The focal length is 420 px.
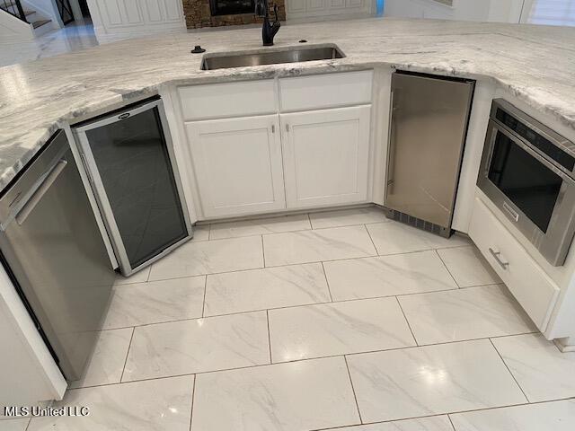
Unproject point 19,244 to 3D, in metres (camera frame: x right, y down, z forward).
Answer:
(-0.83, 0.09, 1.28)

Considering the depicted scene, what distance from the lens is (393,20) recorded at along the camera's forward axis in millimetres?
2953

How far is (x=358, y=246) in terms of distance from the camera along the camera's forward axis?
2.31 metres

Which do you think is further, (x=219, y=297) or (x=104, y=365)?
(x=219, y=297)

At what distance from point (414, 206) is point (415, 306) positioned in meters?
0.66

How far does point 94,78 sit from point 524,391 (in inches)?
91.3

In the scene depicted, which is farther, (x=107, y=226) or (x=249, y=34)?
(x=249, y=34)

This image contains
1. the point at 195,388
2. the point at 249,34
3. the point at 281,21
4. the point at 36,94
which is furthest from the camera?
the point at 281,21

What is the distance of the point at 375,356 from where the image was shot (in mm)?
1674

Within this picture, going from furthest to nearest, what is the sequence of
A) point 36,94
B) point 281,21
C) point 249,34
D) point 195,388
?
1. point 281,21
2. point 249,34
3. point 36,94
4. point 195,388

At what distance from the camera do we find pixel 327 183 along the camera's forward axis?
96.4 inches

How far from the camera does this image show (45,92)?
75.8 inches

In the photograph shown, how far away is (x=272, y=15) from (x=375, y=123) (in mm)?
4539

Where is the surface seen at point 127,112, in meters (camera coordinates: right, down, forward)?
(-0.72, -0.46, 1.86)

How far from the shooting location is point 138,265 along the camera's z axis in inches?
86.7

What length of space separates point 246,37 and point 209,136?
0.95 meters

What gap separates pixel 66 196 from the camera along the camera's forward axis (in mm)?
1614

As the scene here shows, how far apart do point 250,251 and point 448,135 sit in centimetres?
120

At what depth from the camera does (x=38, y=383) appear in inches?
56.8

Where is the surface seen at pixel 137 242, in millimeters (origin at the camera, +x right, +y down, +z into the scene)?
(-778, 142, 2162)

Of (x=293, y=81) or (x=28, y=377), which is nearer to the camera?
(x=28, y=377)

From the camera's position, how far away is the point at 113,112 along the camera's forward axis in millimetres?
1843

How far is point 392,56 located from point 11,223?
183 cm
